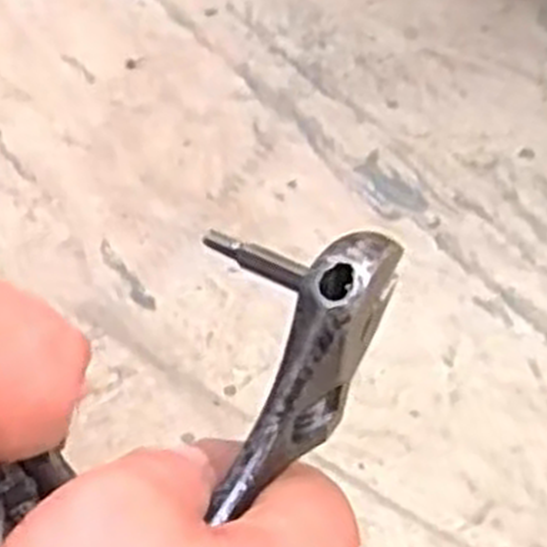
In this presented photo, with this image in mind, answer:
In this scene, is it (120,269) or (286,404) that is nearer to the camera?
(286,404)

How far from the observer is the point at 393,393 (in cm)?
90.9

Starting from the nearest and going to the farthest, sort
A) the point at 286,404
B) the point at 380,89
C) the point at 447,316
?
the point at 286,404
the point at 447,316
the point at 380,89

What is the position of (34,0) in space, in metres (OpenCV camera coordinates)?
(-0.278, -0.314, 1.191)

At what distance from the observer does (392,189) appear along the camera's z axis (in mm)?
1060

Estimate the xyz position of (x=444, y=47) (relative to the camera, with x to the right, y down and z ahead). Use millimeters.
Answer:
(186, -247, 1196)

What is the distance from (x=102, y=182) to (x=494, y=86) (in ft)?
1.443

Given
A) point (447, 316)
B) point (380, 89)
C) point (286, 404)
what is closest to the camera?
point (286, 404)

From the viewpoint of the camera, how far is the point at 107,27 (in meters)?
1.169

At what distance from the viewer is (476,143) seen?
110.4 centimetres

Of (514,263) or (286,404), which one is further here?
(514,263)

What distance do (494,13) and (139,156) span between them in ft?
1.497

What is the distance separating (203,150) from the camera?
1041 millimetres

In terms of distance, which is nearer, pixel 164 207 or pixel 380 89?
pixel 164 207

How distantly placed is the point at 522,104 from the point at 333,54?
0.686 ft

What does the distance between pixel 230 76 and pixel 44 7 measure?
9.69 inches

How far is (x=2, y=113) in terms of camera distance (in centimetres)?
108.4

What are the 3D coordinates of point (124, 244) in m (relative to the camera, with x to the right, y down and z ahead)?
(-0.144, -0.027, 0.979)

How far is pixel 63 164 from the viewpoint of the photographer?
1045mm

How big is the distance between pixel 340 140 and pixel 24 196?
1.074 ft

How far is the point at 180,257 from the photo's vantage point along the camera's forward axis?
0.962 meters

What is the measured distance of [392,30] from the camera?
3.971ft

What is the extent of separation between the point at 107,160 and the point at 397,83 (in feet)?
1.103
